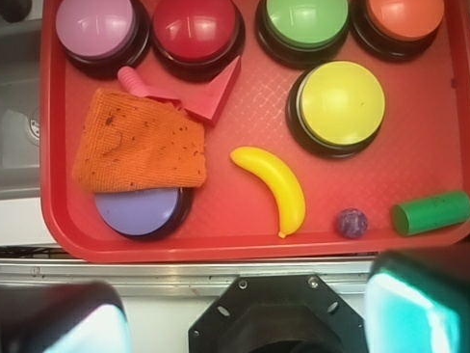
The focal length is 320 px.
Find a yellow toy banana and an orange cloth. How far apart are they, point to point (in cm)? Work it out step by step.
Yellow toy banana: at (273, 186), depth ≈ 27.9 cm
Orange cloth: at (139, 143), depth ≈ 23.6 cm
Difference across the image ≈ 10.8 cm
Depth difference = 27.9 - 23.6 = 4.3 cm
Total distance = √(difference across the image² + depth difference²) = √(10.8² + 4.3²) = 11.6 cm
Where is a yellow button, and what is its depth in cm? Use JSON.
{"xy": [339, 104], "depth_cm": 25.9}
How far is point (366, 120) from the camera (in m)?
0.259
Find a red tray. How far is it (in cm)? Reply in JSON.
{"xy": [247, 230], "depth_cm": 29.1}
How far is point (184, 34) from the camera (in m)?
0.265
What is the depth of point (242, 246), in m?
0.279
